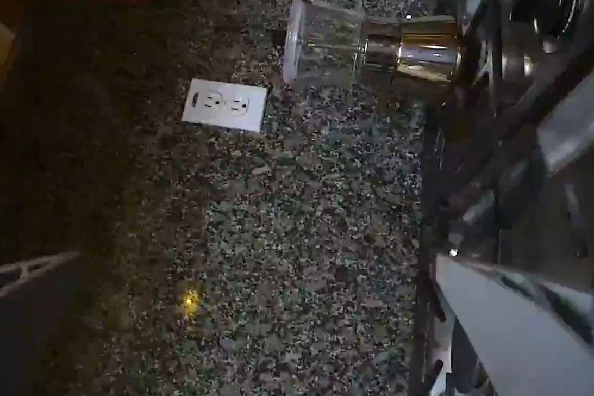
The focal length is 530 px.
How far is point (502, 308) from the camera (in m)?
0.09
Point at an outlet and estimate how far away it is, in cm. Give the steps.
Pixel: (211, 104)
Opposite edges: (185, 99), (263, 110)
Apparent size = sqrt((263 - 185)^2 + (110 - 99)^2) = 79 px
Real size ≈ 11.3 cm
Depth = focal length * real size / apparent size = 530 * 11.3 / 79 = 75.8 cm
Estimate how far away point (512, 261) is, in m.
0.35
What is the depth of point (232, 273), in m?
0.66
